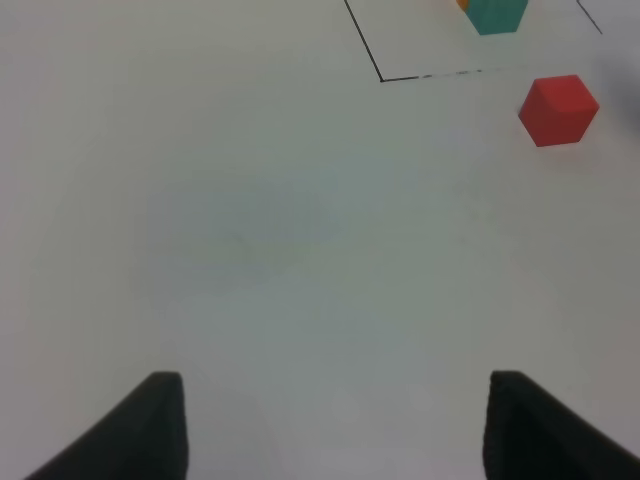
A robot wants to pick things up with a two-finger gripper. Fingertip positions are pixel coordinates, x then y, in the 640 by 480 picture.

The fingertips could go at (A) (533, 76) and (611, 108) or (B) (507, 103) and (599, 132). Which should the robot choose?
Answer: B

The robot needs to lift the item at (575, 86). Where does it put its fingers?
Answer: [[513, 101], [594, 137]]

